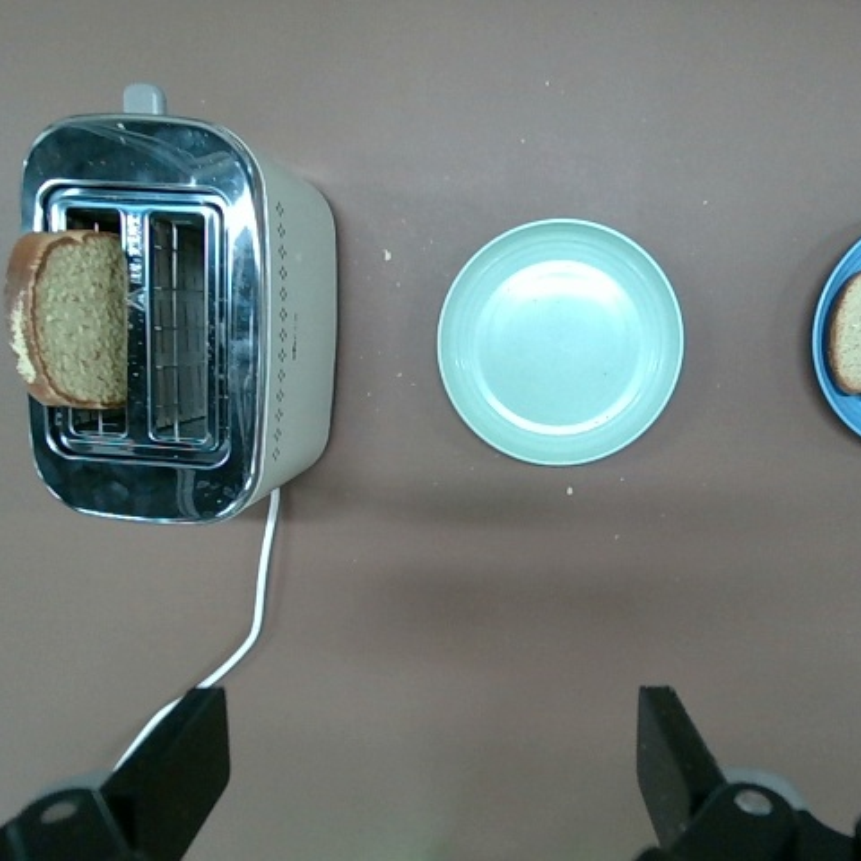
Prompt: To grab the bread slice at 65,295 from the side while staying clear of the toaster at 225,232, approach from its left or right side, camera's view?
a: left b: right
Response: a

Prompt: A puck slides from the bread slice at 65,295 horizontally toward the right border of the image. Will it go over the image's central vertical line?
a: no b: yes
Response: b

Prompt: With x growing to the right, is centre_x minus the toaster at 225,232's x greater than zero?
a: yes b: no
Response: a

